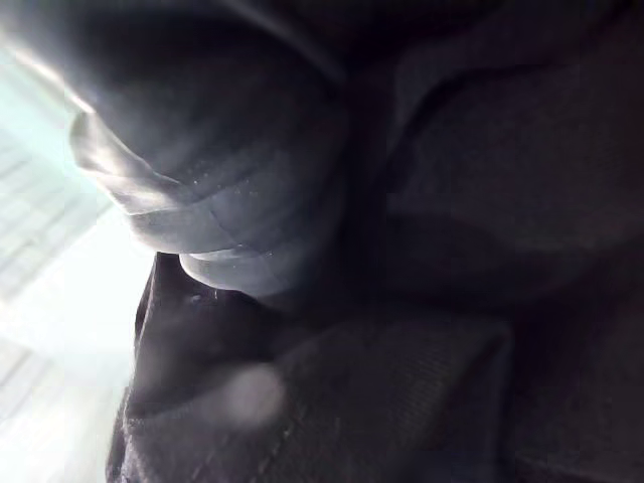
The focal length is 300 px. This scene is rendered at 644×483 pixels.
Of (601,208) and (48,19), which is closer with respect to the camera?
(48,19)

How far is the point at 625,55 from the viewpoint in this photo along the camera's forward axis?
6.3cm

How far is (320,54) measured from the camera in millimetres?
52

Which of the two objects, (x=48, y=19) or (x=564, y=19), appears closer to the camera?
(x=48, y=19)

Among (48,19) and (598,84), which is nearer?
(48,19)

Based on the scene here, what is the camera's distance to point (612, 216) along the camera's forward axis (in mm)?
65

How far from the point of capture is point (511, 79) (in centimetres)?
6.7

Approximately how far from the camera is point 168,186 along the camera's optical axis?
0.057 meters

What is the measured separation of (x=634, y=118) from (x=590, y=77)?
0.040ft

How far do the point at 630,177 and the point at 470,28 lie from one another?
1.81 inches

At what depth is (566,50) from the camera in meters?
0.065

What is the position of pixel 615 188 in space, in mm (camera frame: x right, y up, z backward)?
(64, 14, -64)

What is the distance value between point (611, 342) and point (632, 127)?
4.5 centimetres

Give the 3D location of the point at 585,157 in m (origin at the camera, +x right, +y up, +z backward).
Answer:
(0.058, 0.021, -0.065)

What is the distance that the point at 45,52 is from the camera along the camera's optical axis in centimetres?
4.1

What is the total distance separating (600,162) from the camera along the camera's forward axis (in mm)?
64

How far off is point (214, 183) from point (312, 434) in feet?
0.162

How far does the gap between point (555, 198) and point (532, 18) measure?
3.9 centimetres

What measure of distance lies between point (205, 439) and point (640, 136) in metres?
0.108

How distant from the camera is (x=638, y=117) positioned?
0.061 meters

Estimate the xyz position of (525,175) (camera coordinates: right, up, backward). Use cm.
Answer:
(4.7, 1.7, -6.7)
